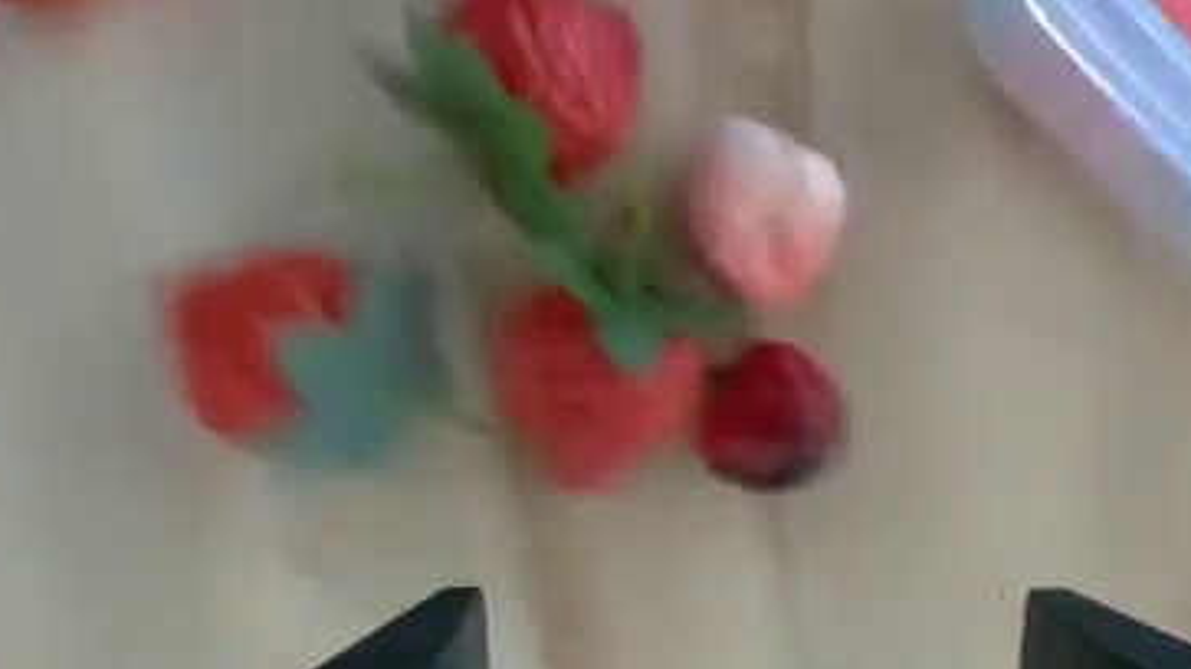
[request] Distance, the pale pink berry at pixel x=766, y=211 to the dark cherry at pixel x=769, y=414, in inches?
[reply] Roughly 1.3 inches in a straight line.
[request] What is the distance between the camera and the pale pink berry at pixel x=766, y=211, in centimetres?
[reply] That's 16.4 centimetres.
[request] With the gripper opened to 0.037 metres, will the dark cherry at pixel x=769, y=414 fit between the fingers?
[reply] Yes.
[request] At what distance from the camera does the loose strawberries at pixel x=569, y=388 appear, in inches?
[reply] The loose strawberries at pixel x=569, y=388 sits about 6.2 inches away.
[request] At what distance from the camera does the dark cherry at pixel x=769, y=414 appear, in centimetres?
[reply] Its depth is about 17.1 centimetres.
